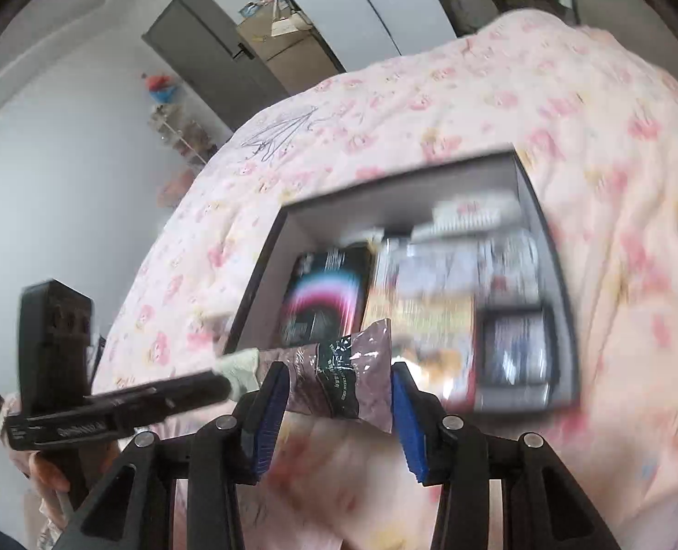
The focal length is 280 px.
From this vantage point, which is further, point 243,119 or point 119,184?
point 243,119

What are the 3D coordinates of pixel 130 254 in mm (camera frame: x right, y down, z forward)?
(-1606, -190, 1766)

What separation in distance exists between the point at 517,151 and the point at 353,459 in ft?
1.448

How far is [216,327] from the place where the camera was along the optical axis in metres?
0.413

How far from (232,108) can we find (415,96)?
8.132ft

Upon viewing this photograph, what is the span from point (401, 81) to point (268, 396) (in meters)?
0.875

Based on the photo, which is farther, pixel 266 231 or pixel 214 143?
pixel 214 143

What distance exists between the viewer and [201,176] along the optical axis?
1.119 m

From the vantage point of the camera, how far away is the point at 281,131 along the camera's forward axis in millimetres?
899

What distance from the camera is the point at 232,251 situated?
58.0 cm

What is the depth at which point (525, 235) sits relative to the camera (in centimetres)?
21.6

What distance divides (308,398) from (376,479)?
14.5 cm

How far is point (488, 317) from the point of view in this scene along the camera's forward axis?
20.2 centimetres

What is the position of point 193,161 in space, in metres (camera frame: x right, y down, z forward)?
(-1.307, -1.055, 2.196)

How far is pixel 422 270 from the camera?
0.264m

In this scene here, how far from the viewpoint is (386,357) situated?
108mm

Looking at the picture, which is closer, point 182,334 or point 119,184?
point 182,334

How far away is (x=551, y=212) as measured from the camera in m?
0.250

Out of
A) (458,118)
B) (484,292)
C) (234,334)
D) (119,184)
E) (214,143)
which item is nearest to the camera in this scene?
(484,292)

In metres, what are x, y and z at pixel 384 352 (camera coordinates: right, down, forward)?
(0.018, 0.031, 0.108)

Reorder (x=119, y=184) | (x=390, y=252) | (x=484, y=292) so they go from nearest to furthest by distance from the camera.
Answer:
1. (x=484, y=292)
2. (x=390, y=252)
3. (x=119, y=184)

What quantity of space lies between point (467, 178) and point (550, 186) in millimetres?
132

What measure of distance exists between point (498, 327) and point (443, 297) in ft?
0.190
